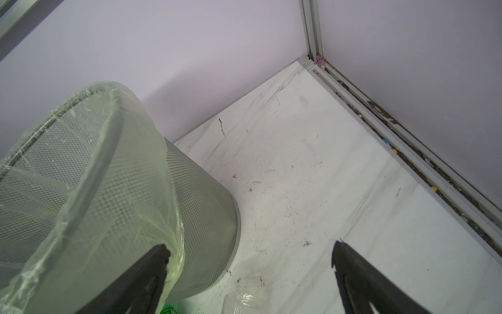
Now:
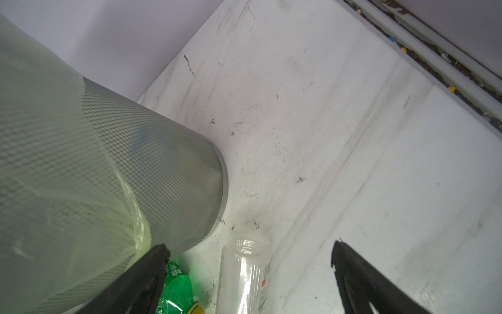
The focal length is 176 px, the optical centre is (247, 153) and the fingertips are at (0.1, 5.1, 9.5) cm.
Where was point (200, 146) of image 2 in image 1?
[223, 196]
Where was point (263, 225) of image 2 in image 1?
[268, 283]
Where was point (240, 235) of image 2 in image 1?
[244, 290]
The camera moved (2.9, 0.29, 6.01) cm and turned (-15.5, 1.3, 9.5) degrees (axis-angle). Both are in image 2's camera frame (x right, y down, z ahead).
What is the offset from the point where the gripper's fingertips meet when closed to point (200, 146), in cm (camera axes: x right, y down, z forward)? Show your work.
Same point in image 1: (223, 196)
Lens distortion: small
With the camera's turn undone = (223, 196) rotated by (15.5, -1.3, -9.5) degrees = (223, 151)
Disparity in x = 223 - 200 = 23 px
Pixels from centre = 223 - 247 = -24 px
Depth = (focal length * move right - pixels from centre * move ahead) / disparity = (176 * 2.9 - (-24) * 6.01) / 23 = (510.4 - (-144.24)) / 23 = 654.64 / 23 = 28.5 cm
Right of the camera: about -7.7 cm
Down from the camera: about -1.0 cm
From the fingertips = (right, down, depth) - fingertips = (-7.7, -1.0, 28.5) - (0.1, 5.1, 9.5) = (-7.8, -6.1, 19.0) cm
If I closed now, would that point be between the fingertips? no
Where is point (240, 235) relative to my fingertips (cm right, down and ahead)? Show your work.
Same point in image 1: (244, 290)
Lens distortion: small, but non-square pixels can throw off triangulation
Estimated depth: about 29.3 cm
Right of the camera: about -1.2 cm
Down from the camera: about 12.8 cm
From the fingertips = (right, down, depth) - fingertips = (-1.2, 12.8, 29.3) - (0.1, 5.1, 9.5) = (-1.3, 7.7, 19.8) cm
If I closed now, would that point be between the fingertips? no
